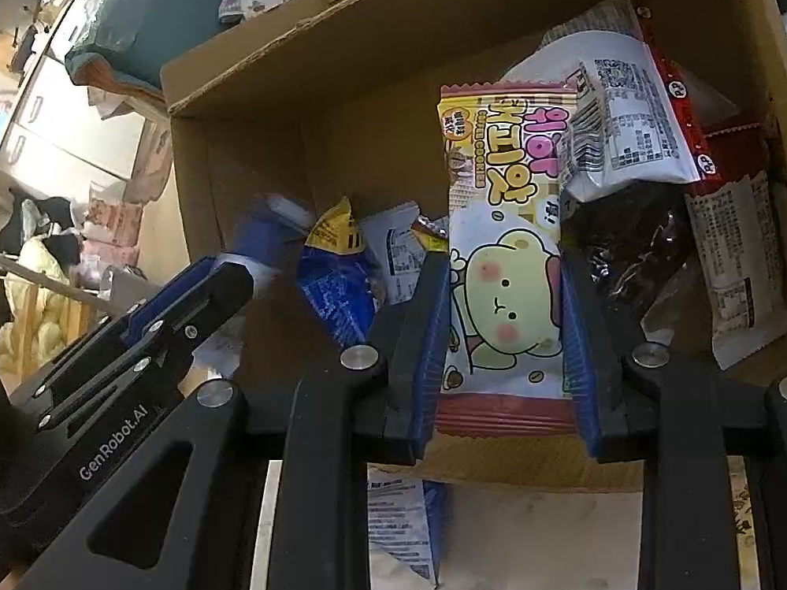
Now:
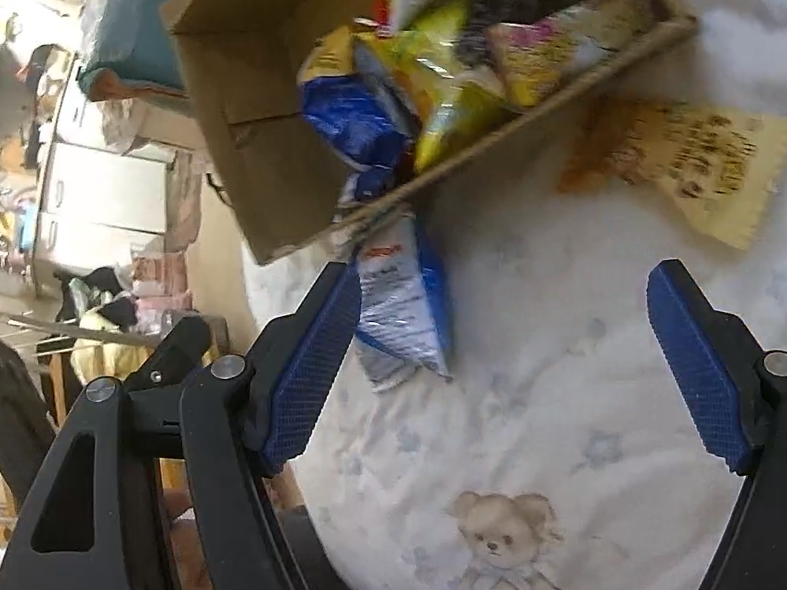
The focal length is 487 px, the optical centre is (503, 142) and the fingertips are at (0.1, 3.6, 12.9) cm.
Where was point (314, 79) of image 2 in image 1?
[312, 248]
